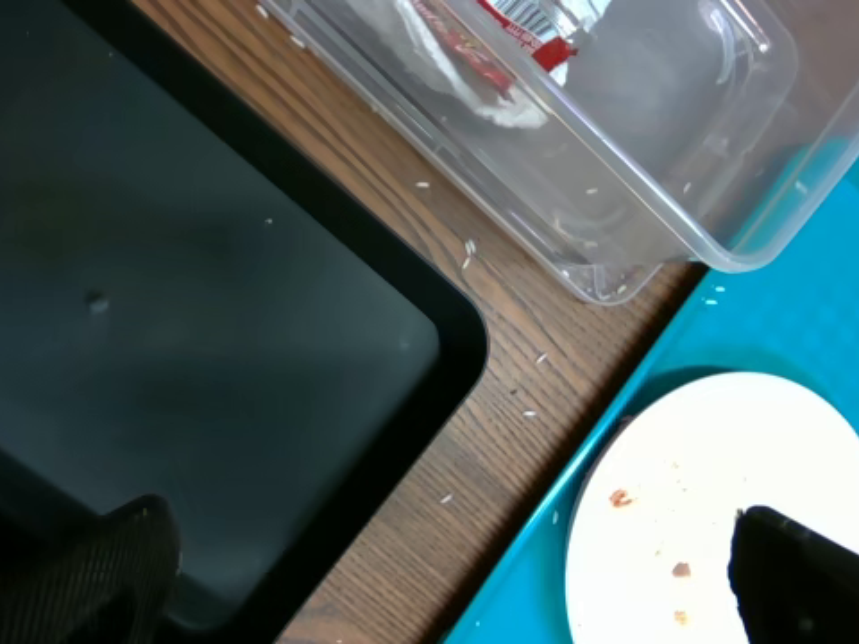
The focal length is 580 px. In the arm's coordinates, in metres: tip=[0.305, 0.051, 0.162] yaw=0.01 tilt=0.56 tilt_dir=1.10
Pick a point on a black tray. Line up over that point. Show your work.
Black tray: pixel (174, 333)
Spot straight below the gripper: (347, 410)
Offset right in the picture ≈ -0.072 m
Offset up in the picture ≈ 0.033 m
Picture right, in the arm's axes = (cos(yaw), sin(yaw)) = (cos(0.01), sin(0.01)) = (1.000, 0.010)
Picture up, in the arm's axes = (-sin(yaw), cos(yaw)) = (-0.010, 1.000)
Move = offset right * picture right + offset up * picture up = -0.072 * (1.000, 0.010) + 0.033 * (-0.010, 1.000) = (-0.072, 0.032) m
Target = tip + move = (0.305, 0.051) + (-0.072, 0.032) = (0.233, 0.083) m
Distance to move = sqrt((-0.072)^2 + 0.032^2) = 0.079 m
Lined up before the move (within 0.02 m)? 0.079 >= 0.02, so no
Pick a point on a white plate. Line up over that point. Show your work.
White plate: pixel (743, 444)
Spot straight below the gripper: (347, 410)
Offset right in the picture ≈ 0.201 m
Offset up in the picture ≈ -0.022 m
Picture right, in the arm's axes = (cos(yaw), sin(yaw)) = (cos(0.01), sin(0.01)) = (1.000, 0.010)
Picture up, in the arm's axes = (-sin(yaw), cos(yaw)) = (-0.010, 1.000)
Move = offset right * picture right + offset up * picture up = 0.201 * (1.000, 0.010) + (-0.022) * (-0.010, 1.000) = (0.201, -0.020) m
Target = tip + move = (0.305, 0.051) + (0.201, -0.020) = (0.506, 0.031) m
Distance to move = sqrt(0.201^2 + (-0.020)^2) = 0.202 m
Lined up before the move (within 0.02 m)? 0.202 >= 0.02, so no
